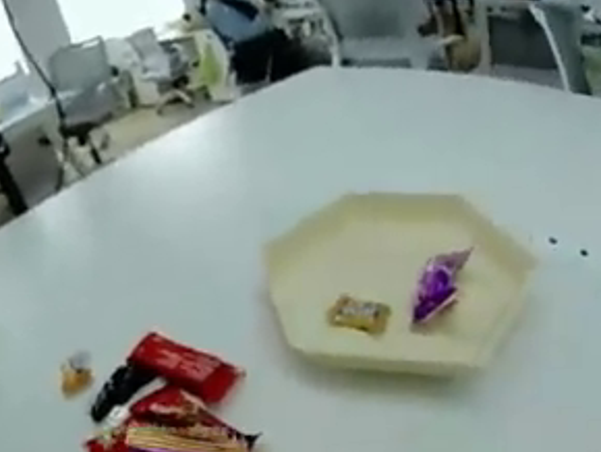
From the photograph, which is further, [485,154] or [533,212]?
[485,154]

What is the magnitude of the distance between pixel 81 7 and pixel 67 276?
509.9 centimetres

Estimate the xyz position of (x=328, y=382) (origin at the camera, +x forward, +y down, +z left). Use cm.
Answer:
(27.0, 9.8, -2.1)

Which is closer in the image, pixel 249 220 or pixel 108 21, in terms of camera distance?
pixel 249 220

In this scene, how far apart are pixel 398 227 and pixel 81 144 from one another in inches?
102.87

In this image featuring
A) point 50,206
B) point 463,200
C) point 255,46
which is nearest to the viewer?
point 463,200

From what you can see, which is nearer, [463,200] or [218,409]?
[218,409]

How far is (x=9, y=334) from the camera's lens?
1.130 feet

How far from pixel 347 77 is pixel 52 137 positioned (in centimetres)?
161.6

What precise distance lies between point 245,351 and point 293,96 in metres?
0.69

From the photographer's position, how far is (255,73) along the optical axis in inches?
100.34

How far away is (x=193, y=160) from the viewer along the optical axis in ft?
2.14

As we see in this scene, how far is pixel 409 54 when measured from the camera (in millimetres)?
1714

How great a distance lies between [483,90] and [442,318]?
64.0 centimetres

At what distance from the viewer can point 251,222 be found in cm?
45.9

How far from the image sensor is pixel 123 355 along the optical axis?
1.012 ft

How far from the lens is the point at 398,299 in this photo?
32.2 cm

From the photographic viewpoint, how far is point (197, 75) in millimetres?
4206

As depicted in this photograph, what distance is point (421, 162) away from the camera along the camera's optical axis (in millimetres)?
530

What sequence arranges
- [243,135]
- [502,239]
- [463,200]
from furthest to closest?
1. [243,135]
2. [463,200]
3. [502,239]

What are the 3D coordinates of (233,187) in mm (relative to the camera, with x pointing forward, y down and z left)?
(542, -48, 83)

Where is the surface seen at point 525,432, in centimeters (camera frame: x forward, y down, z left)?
(21.5, 11.1, -14.1)

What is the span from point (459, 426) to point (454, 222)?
0.644 feet
